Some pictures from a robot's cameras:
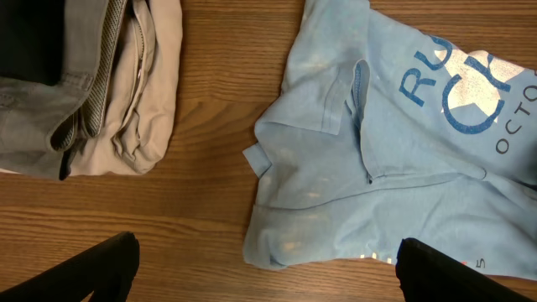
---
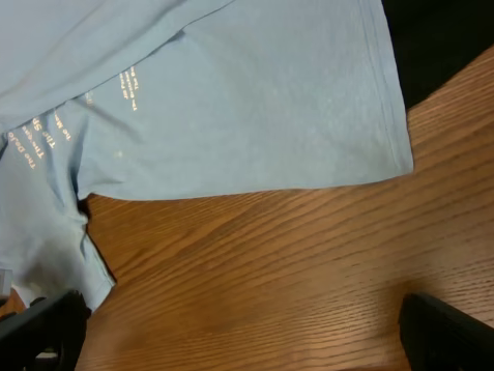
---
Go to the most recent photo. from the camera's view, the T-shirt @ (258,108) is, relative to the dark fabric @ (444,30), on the left.
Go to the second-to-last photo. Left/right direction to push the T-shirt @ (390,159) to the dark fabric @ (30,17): left.
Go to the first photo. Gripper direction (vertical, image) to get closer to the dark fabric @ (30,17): up.
